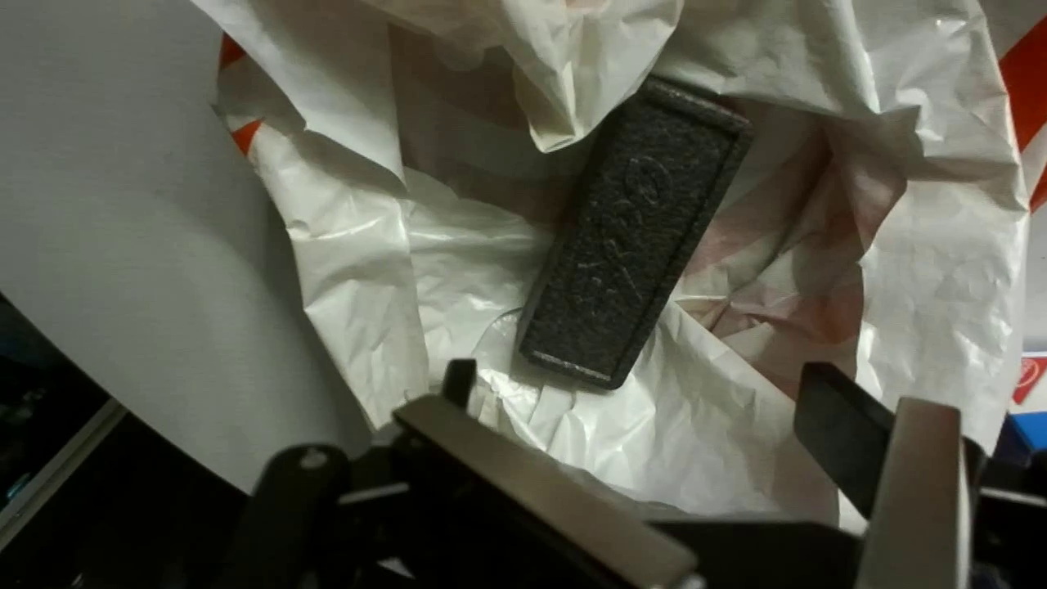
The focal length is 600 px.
the dark rectangular block @ (x=674, y=140) distance to camera: 21.6 centimeters
the dark rectangular block @ (x=674, y=140) length: 13.1 centimeters
the dark rectangular block @ (x=674, y=140) grip opening: 5.0 centimeters
